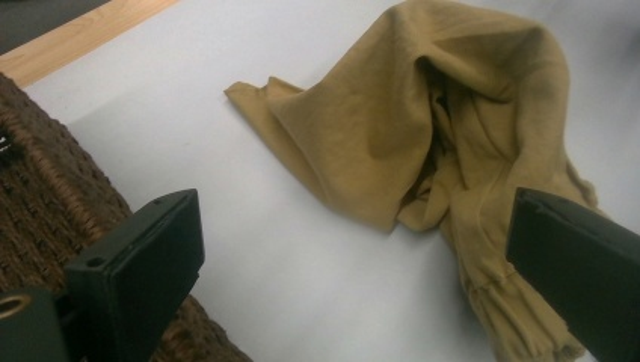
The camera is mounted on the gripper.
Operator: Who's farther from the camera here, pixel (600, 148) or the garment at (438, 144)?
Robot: pixel (600, 148)
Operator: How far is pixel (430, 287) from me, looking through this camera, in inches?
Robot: ~8.9 inches
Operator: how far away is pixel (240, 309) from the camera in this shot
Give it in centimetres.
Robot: ~21.7 centimetres
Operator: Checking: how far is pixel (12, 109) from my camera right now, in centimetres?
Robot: ~15.2 centimetres
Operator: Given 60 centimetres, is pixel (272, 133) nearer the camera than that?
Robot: yes
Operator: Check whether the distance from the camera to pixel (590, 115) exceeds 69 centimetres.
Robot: no
